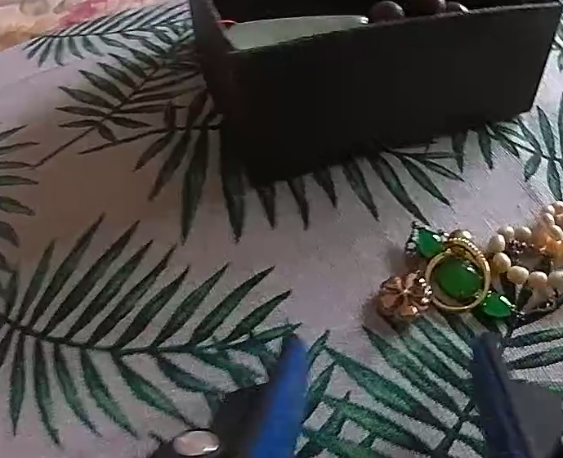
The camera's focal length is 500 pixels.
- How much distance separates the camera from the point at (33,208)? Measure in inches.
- Around 7.2 in.
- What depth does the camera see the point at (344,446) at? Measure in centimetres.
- Its depth is about 12.0 cm.
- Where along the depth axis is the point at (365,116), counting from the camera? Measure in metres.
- Somewhere near 0.169 m.
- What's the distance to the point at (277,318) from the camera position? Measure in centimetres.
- Approximately 14.5 cm.
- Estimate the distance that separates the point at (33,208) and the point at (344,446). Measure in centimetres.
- About 14.5 cm.
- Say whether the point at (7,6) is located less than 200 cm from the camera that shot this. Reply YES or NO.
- YES
